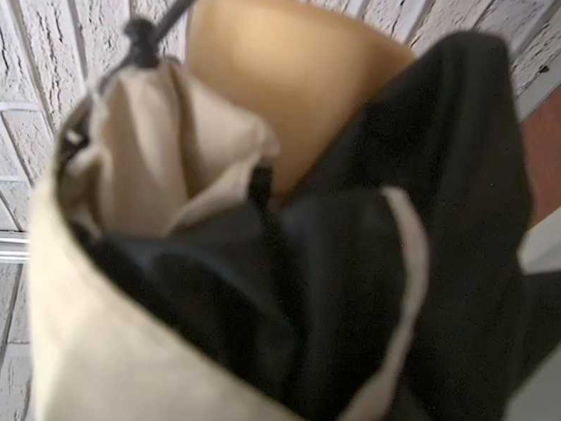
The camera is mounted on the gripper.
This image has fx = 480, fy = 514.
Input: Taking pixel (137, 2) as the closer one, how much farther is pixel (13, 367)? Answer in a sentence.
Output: It's 303 mm farther away.
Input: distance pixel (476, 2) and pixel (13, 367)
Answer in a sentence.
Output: My estimate is 686 mm.
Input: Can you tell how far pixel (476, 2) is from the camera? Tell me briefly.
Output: 368 mm from the camera.
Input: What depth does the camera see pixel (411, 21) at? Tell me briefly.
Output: Around 381 mm.
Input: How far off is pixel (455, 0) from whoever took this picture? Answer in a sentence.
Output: I'd estimate 365 mm.
